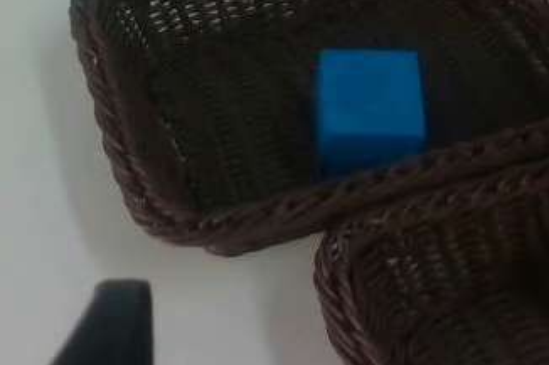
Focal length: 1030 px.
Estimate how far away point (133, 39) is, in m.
0.590
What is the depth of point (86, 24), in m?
0.553
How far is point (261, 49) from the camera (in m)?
0.605
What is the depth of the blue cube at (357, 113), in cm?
49.6
